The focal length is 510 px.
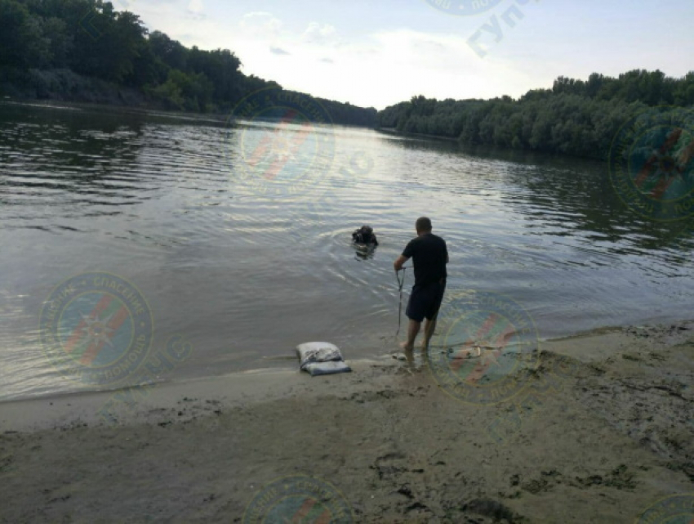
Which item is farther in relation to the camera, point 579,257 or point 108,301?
point 579,257

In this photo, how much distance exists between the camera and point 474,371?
7.88m

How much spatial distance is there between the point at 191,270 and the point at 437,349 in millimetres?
5890

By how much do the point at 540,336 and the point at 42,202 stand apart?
15.0m

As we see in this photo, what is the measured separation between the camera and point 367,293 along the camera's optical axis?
11594 millimetres

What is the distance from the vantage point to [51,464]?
4957 mm

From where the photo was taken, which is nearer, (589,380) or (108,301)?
(589,380)

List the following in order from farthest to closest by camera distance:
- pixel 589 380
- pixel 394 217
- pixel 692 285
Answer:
pixel 394 217
pixel 692 285
pixel 589 380

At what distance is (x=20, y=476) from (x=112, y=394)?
1.82m

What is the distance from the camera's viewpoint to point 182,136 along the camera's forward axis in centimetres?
5044

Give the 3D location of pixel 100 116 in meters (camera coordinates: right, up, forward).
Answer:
(-28.86, 17.04, 60.31)

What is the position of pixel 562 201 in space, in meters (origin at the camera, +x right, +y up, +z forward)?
(13.31, 3.72, 31.70)

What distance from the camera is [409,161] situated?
5156cm

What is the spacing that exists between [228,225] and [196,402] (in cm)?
1059

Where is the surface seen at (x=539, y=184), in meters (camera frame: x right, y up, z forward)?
(15.17, 6.12, 40.59)

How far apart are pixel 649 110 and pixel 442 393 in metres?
85.6

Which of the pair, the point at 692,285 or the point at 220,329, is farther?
the point at 692,285

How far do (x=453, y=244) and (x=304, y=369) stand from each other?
1074cm

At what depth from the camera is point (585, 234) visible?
21.2 m

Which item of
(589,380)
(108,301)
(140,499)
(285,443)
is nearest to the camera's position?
(140,499)

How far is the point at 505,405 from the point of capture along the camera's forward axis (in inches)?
266

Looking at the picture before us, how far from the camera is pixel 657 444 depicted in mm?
5930

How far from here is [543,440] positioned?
19.4 feet
